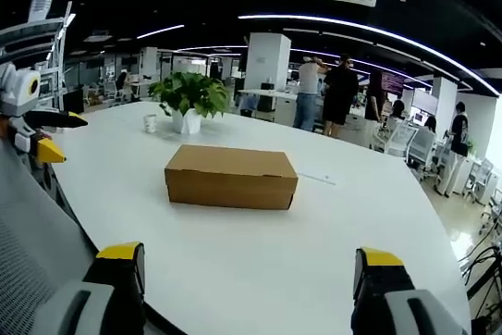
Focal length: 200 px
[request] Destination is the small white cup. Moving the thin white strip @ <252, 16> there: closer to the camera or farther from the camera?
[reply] closer
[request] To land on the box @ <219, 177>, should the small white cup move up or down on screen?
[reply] down
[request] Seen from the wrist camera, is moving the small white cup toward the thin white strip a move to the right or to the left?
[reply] right
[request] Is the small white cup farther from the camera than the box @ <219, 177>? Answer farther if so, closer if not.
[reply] farther
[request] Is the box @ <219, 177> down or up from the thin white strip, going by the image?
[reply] down
